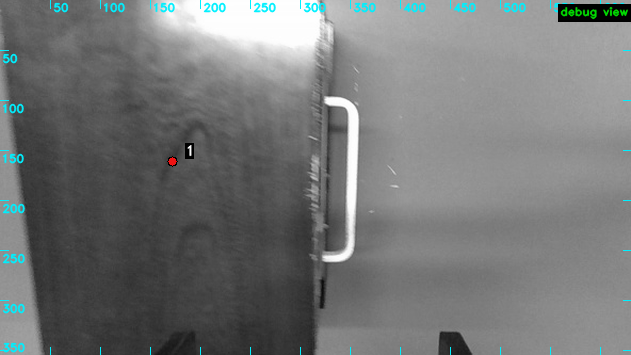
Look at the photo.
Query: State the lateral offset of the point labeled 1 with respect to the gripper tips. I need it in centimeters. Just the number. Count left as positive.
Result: 13.7
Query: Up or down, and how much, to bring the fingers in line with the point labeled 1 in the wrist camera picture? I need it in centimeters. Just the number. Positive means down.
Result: -6.6
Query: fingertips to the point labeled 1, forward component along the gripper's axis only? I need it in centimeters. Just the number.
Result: 19.4
